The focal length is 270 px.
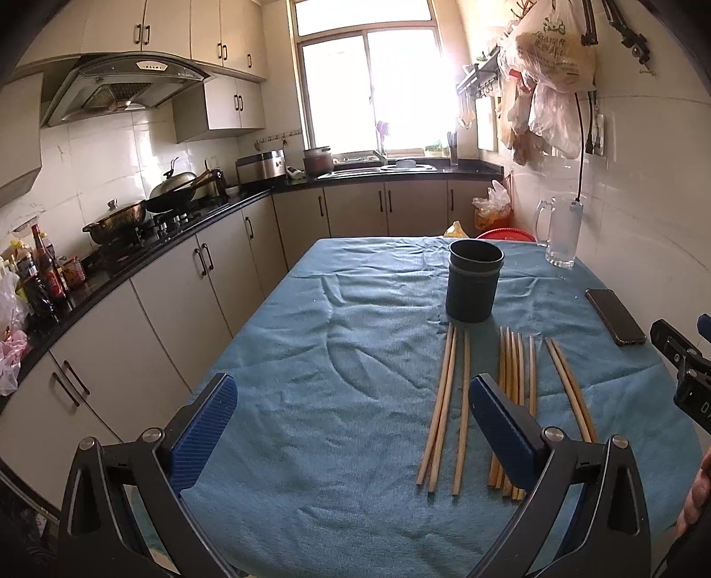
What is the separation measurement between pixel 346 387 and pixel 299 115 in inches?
87.00

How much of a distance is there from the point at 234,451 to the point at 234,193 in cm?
180.7

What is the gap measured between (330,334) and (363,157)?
2.024 metres

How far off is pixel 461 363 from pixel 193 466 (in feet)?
1.029

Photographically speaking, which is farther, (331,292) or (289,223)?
(289,223)

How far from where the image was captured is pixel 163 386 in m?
0.824

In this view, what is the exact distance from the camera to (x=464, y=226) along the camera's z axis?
153.5cm

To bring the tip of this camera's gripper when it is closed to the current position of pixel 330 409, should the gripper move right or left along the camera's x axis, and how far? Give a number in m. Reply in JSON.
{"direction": "left", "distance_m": 0.025}

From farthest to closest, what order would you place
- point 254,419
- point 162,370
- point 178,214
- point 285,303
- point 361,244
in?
1. point 178,214
2. point 162,370
3. point 361,244
4. point 285,303
5. point 254,419

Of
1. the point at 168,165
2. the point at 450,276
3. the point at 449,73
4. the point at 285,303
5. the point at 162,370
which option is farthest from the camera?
the point at 449,73

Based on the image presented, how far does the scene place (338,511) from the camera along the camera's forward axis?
17.6 cm

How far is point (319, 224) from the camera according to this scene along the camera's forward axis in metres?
1.712

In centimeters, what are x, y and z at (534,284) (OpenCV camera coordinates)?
(35.1, -2.3, 44.8)

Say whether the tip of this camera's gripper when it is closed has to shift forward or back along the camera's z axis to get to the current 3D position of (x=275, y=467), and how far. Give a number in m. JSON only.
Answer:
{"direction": "forward", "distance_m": 0.086}

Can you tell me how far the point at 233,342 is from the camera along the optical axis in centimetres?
38.9

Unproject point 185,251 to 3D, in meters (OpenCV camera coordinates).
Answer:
(-0.695, -0.183, 0.967)

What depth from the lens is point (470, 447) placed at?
0.216 meters

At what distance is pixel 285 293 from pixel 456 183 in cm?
132.4

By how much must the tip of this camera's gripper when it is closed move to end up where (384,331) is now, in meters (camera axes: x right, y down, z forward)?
(0.044, 0.015, 0.256)

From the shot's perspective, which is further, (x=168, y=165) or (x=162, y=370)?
(x=168, y=165)

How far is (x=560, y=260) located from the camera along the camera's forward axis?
50.3 cm

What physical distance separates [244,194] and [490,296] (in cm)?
161.6

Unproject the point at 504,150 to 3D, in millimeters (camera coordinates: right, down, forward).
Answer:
(844, -818, 1201)

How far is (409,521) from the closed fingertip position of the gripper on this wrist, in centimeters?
15.6

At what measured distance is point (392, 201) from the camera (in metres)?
1.548

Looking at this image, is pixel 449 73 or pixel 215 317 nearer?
pixel 215 317

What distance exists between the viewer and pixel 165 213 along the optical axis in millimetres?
1138
